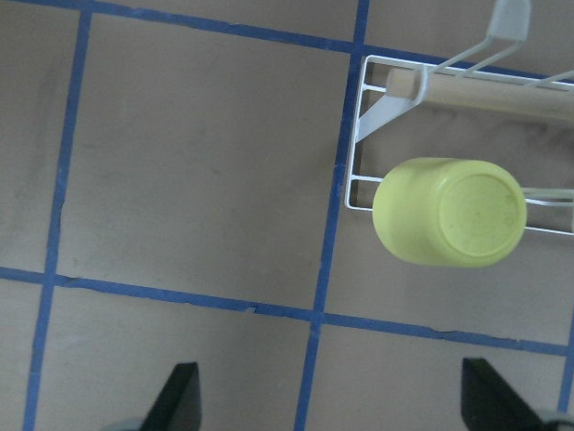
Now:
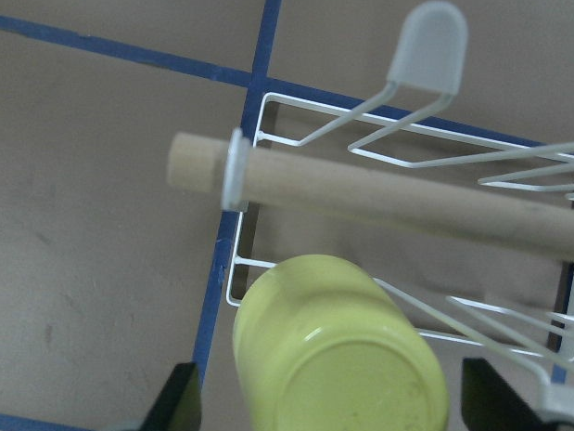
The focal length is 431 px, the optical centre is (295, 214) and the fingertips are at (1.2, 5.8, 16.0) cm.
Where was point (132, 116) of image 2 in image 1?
[270, 79]
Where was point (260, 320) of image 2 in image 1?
[410, 184]
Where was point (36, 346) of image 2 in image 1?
[216, 245]
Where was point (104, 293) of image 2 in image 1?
[258, 207]
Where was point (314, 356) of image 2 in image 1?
[453, 185]
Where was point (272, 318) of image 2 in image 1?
[420, 178]
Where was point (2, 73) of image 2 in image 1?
[177, 55]
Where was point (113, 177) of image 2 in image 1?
[259, 125]
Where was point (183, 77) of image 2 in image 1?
[304, 49]
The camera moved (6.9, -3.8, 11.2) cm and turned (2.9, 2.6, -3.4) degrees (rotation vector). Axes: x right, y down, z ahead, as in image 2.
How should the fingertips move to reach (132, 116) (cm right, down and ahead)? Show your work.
In image 1: (270, 79)
Lens distortion: small
Corrected for the turn = (270, 79) rotated by (-2.9, -2.6, 3.4) degrees = (258, 100)
Shift in x = 258 - 132 = 126 px
Pixels from centre = 258 - 295 = -37 px
Depth = (focal length × move right - pixels from centre × move ahead) / shift = (431 × 6.9 - (-37) × 11.2) / 126 = (2973.9 - (-414.4)) / 126 = 3388.3 / 126 = 26.9 cm
Right of the camera = (x - centre x) × depth / focal length = (132 - 295) × 26.9 / 431 = -10.2 cm
Down from the camera = (y - centre y) × depth / focal length = (116 - 214) × 26.9 / 431 = -6.1 cm
From the fingertips = (right, down, depth) - fingertips = (-10.2, -6.1, 26.9) - (1.2, 5.8, 16.0) = (-11.4, -11.9, 10.9) cm
Is that point where the fingertips would close? no
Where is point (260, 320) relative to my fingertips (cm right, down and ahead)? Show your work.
In image 1: (410, 184)
Lens distortion: small
Corrected for the turn = (410, 184) rotated by (-2.9, -2.6, 3.4) degrees = (390, 212)
Shift in x = 390 - 260 = 130 px
Pixels from centre = 390 - 295 = 95 px
Depth = (focal length × move right - pixels from centre × move ahead) / shift = (431 × 6.9 - 95 × 11.2) / 130 = (2973.9 - 1064) / 130 = 1909.9 / 130 = 14.7 cm
Right of the camera = (x - centre x) × depth / focal length = (260 - 295) × 14.7 / 431 = -1.2 cm
Down from the camera = (y - centre y) × depth / focal length = (320 - 214) × 14.7 / 431 = 3.6 cm
From the fingertips = (right, down, depth) - fingertips = (-1.2, 3.6, 14.7) - (1.2, 5.8, 16.0) = (-2.4, -2.2, -1.3) cm
Is that point where the fingertips would close? no
